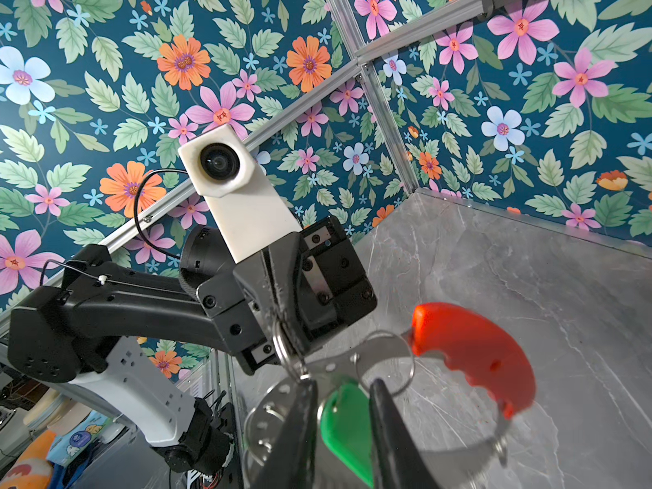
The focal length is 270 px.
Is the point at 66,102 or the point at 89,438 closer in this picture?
the point at 66,102

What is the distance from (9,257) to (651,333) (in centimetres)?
112.8

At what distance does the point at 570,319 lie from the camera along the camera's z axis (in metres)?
0.400

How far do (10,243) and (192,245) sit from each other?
64.7 centimetres

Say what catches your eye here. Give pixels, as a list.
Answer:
- green-headed key (347, 424)

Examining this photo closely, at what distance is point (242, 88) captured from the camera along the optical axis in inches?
25.98

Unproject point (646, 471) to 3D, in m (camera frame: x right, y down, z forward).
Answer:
(0.327, 0.217, 0.273)

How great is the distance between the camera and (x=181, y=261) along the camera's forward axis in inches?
9.51

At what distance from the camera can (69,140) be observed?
58.1 centimetres

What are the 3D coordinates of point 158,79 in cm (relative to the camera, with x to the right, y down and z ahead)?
(-36.2, -33.5, 59.9)

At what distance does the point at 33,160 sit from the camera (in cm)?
57.2

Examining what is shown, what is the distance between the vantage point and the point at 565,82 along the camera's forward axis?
38.5 cm

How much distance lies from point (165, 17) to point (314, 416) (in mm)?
763

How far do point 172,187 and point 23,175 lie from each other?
26.1cm

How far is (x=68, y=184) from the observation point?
0.604 metres

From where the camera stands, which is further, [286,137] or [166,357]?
[166,357]

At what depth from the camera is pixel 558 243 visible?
491 mm

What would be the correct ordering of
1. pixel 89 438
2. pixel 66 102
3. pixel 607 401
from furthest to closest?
1. pixel 89 438
2. pixel 66 102
3. pixel 607 401
